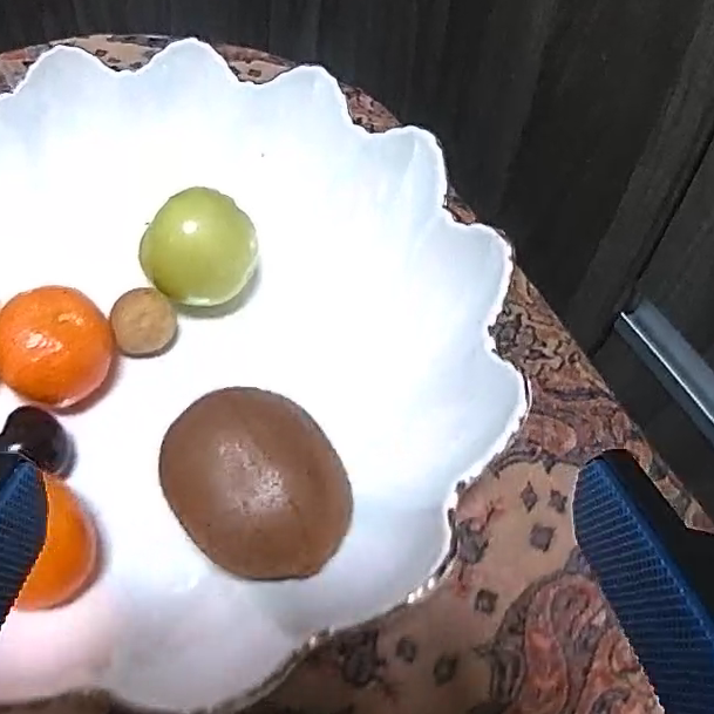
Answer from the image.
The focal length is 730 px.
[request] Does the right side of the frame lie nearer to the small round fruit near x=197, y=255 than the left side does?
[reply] No
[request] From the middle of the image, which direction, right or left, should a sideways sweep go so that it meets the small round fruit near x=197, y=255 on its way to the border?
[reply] Left
